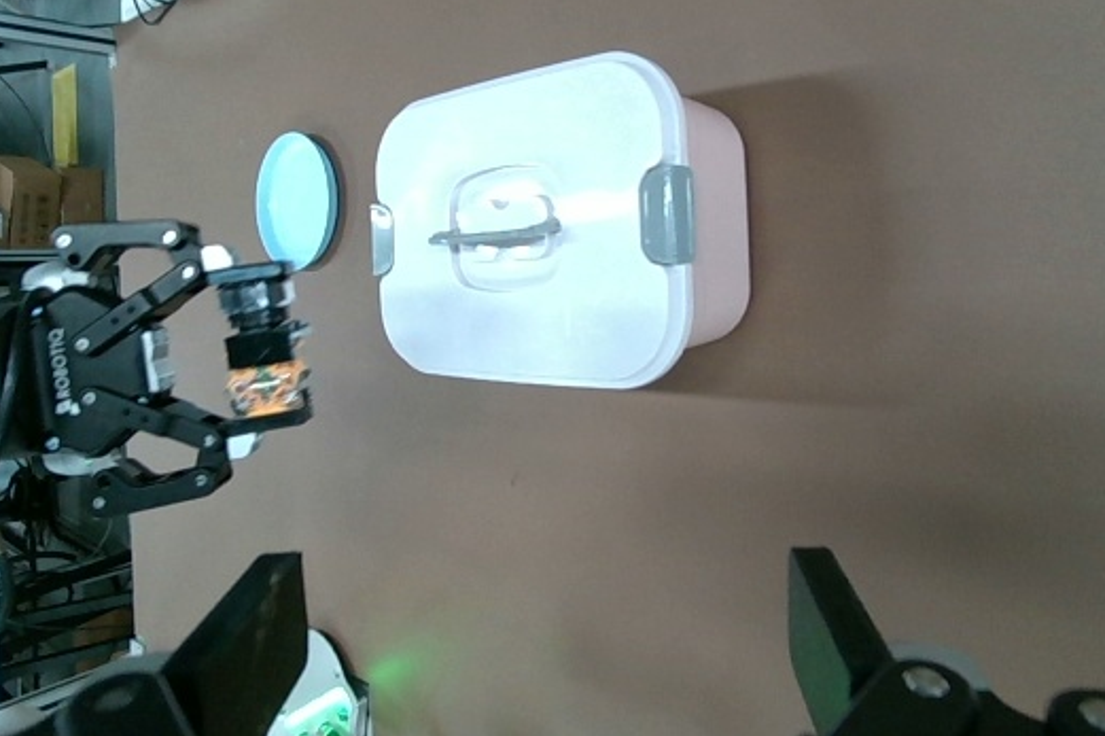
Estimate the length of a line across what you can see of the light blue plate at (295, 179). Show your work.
Actual span: about 18.1 cm
Edges: (297, 132), (297, 268)
Apparent span = 268 - 132 = 136 px
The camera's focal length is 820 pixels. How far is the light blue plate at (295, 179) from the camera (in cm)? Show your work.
Distance from the camera = focal length * actual span / apparent span = 820 * 18.1 / 136 = 109.1 cm
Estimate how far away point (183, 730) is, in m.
0.097
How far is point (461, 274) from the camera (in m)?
0.676
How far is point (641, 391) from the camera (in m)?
0.755
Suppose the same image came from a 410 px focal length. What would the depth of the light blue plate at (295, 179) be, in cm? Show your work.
Distance from the camera = focal length * actual span / apparent span = 410 * 18.1 / 136 = 54.6 cm
